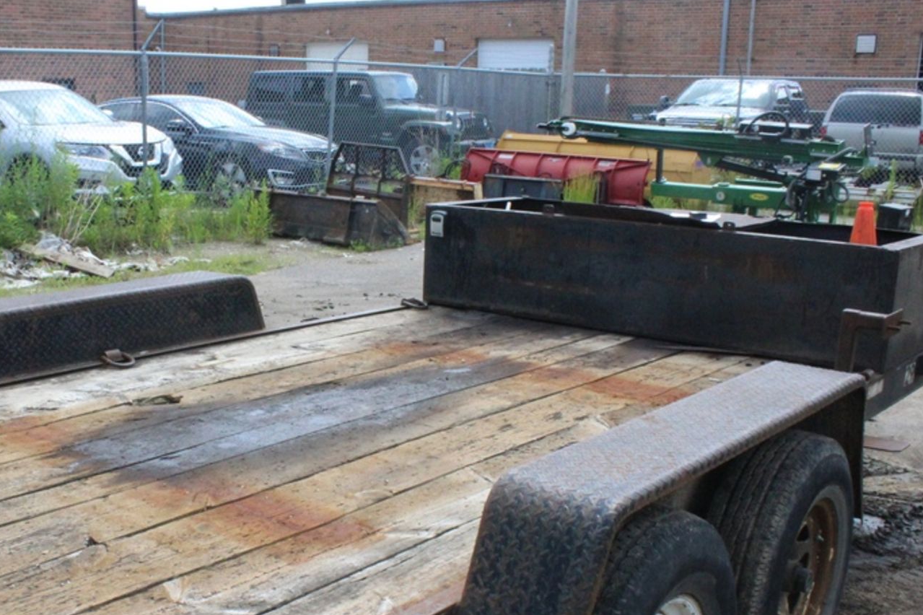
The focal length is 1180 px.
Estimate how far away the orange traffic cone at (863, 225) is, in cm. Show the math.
Endpoints: (863, 200), (863, 245)
Physical size: about 17.8 cm
Apparent size = 245 - 200 = 45 px
Depth = focal length * physical size / apparent size = 1180 * 17.8 / 45 = 466.8 cm
